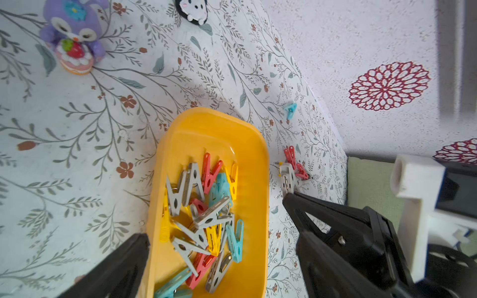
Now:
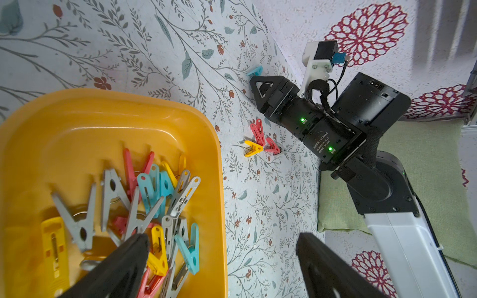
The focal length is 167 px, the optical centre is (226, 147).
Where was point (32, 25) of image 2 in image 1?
[167, 69]
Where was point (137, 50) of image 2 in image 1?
[215, 85]
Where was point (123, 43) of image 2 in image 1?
[208, 81]
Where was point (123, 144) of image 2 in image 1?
[205, 149]
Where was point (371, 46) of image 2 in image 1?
[396, 95]
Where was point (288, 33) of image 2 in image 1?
[319, 79]
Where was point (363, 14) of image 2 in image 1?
[387, 69]
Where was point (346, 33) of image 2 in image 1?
[372, 83]
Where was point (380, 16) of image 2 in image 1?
[403, 71]
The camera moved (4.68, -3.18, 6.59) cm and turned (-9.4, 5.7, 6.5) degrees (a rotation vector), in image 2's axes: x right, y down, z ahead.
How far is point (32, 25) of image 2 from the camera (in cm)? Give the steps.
In image 1: (167, 69)
Lens distortion: small, but non-square pixels can throw off triangulation
Depth by eye ≈ 14.4 cm
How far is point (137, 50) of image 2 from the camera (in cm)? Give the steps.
In image 1: (215, 85)
Lens distortion: small, but non-square pixels can throw off triangulation
Depth by eye ≈ 20.2 cm
